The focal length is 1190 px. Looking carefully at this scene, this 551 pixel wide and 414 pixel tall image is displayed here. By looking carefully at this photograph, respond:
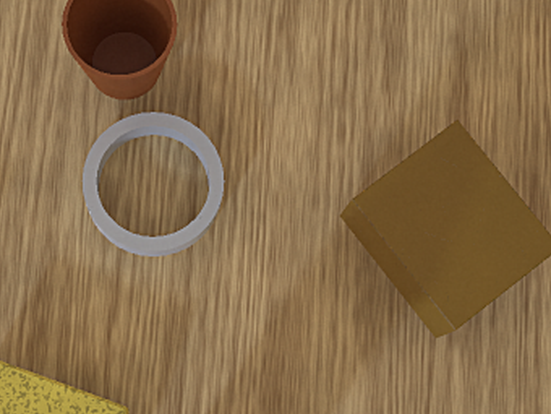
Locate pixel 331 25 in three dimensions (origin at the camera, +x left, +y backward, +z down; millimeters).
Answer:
(-40, -856, -129)

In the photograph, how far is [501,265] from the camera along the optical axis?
77.2 cm

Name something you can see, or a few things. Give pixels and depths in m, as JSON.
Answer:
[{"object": "box", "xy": [448, 229], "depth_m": 0.774}]

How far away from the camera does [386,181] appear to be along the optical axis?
2.548 ft

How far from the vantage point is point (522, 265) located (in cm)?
77.4

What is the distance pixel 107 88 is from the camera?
79.2 cm

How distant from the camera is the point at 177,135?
2.682 ft

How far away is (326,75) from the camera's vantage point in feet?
2.783

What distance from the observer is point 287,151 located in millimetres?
835

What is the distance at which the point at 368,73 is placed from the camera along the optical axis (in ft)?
2.792
